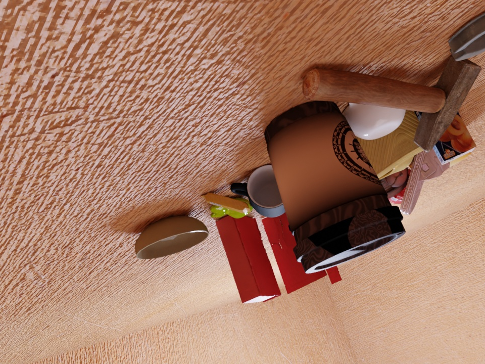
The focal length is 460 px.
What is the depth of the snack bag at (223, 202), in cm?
89.5
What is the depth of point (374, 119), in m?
0.76
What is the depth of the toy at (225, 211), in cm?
98.9
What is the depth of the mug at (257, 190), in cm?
89.9
